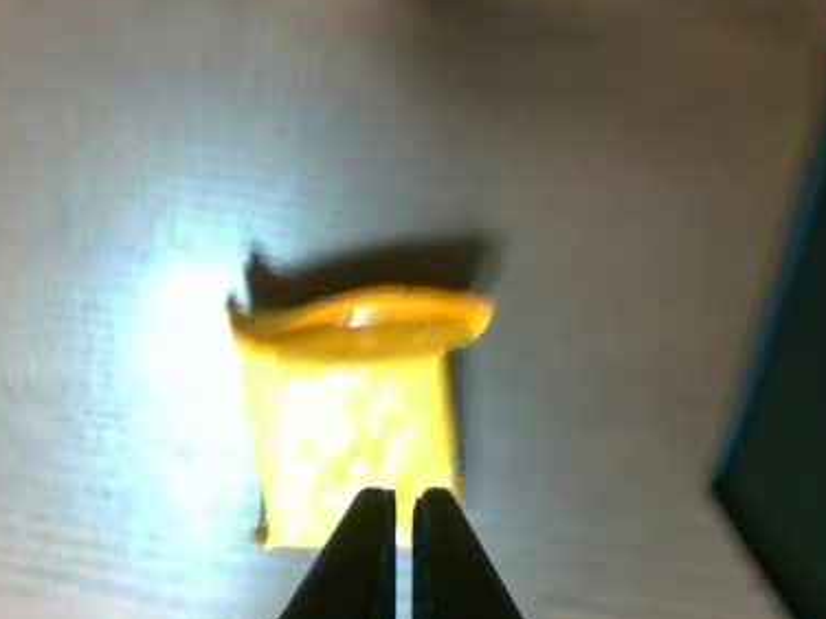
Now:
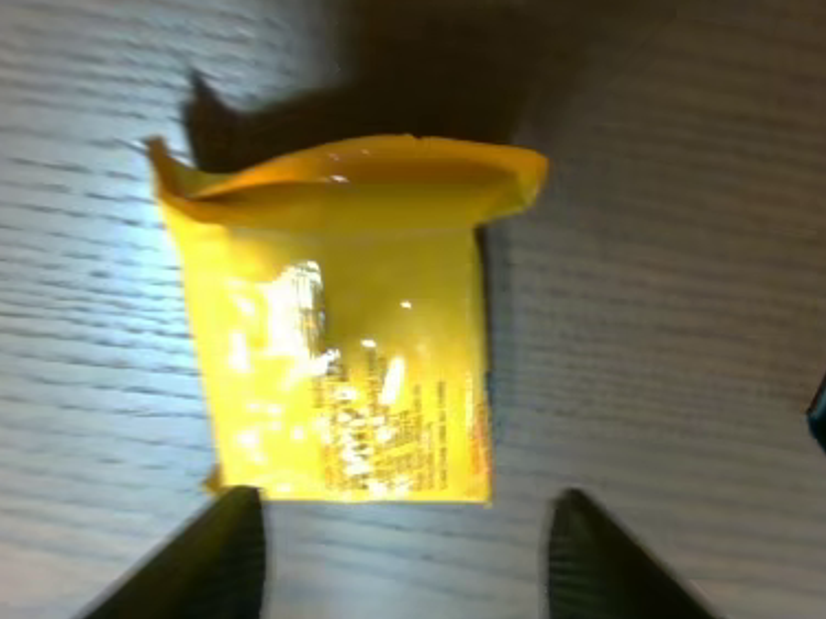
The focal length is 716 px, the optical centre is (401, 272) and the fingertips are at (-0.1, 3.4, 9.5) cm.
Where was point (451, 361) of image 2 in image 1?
[430, 445]
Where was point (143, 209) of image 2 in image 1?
[217, 341]
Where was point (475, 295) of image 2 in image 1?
[446, 399]
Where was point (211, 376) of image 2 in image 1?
[264, 459]
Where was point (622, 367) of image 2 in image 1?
[558, 450]
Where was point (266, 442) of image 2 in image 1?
[303, 506]
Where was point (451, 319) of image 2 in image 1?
[429, 416]
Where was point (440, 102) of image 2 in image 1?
[421, 264]
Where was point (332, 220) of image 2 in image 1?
[349, 348]
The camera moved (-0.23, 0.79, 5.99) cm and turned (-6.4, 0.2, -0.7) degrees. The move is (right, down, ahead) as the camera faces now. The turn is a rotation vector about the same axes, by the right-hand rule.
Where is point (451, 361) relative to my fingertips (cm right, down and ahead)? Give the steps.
Same point in image 1: (430, 445)
Lens distortion: small
Without the rotation = (430, 445) rotated by (6.4, -0.2, 0.7) degrees = (425, 363)
Disparity in x = 425 - 451 = -26 px
Pixels from centre = 425 - 401 = 24 px
Depth = (focal length * move right - pixels from centre * move ahead) / disparity = (716 * (-0.23) - 24 * 5.99) / (-26) = (-164.68 - 143.76) / (-26) = -308.44 / (-26) = 11.9 cm
Right of the camera = (x - centre x) * depth / focal length = (451 - 401) * 11.9 / 716 = 0.8 cm
Down from the camera = (y - centre y) * depth / focal length = (361 - 272) * 11.9 / 716 = 1.5 cm
From the fingertips = (right, down, depth) - fingertips = (0.8, 1.5, 11.9) - (-0.1, 3.4, 9.5) = (0.9, -1.9, 2.4) cm
Between the fingers? no
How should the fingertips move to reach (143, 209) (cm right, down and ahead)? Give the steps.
Same point in image 1: (217, 341)
Lens distortion: small
Without the rotation = (217, 341) rotated by (6.4, -0.2, 0.7) degrees = (215, 259)
Disparity in x = 215 - 143 = 72 px
Pixels from centre = 215 - 401 = -186 px
Depth = (focal length * move right - pixels from centre * move ahead) / disparity = (716 * (-0.23) - (-186) * 5.99) / 72 = (-164.68 - (-1114.14)) / 72 = 949.46 / 72 = 13.2 cm
Right of the camera = (x - centre x) * depth / focal length = (143 - 401) * 13.2 / 716 = -4.8 cm
Down from the camera = (y - centre y) * depth / focal length = (209 - 272) * 13.2 / 716 = -1.2 cm
From the fingertips = (right, down, depth) - fingertips = (-4.8, -1.2, 13.2) - (-0.1, 3.4, 9.5) = (-4.7, -4.6, 3.7) cm
Between the fingers? no
